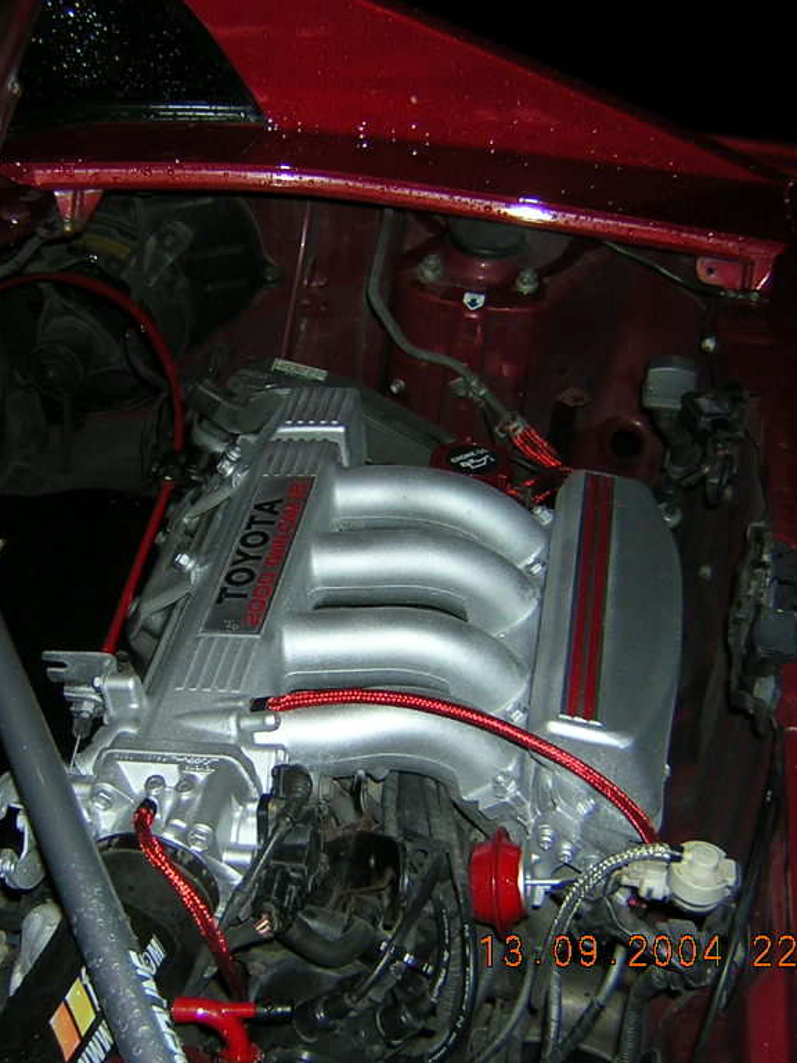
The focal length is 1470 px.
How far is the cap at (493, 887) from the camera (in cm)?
97.0
